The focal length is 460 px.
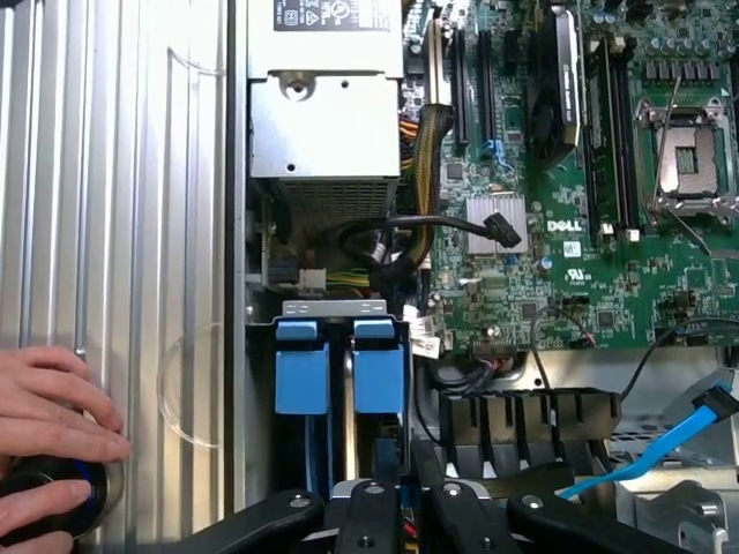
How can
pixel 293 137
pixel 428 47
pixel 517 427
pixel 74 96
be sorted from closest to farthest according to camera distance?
pixel 293 137
pixel 517 427
pixel 428 47
pixel 74 96

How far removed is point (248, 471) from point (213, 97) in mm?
303

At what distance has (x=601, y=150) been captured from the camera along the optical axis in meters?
0.33

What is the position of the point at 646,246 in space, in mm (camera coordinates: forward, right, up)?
(350, 216, 28)

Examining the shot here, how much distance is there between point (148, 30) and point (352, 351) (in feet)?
1.13

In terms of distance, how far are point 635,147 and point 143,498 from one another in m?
0.47

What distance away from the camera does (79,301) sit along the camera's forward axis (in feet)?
1.16

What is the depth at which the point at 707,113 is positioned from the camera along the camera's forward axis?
14.06 inches

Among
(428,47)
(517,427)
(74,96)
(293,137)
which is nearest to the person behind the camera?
(293,137)

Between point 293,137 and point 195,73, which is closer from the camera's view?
point 293,137

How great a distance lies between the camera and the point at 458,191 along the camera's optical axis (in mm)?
348

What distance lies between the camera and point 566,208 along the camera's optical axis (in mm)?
350

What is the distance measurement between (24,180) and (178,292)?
153 mm

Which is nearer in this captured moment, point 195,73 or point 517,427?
point 517,427

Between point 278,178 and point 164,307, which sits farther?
point 164,307

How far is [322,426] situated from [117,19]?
37.6 centimetres

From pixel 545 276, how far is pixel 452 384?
4.35 inches

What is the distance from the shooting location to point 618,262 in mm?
348

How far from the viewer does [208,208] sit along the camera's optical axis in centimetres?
36.4

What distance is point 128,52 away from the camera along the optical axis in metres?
0.37

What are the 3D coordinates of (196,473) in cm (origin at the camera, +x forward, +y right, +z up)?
(34.4, -13.1, -14.6)

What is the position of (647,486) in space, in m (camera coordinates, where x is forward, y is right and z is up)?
(0.252, 0.156, -0.115)

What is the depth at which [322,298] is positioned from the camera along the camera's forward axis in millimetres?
266
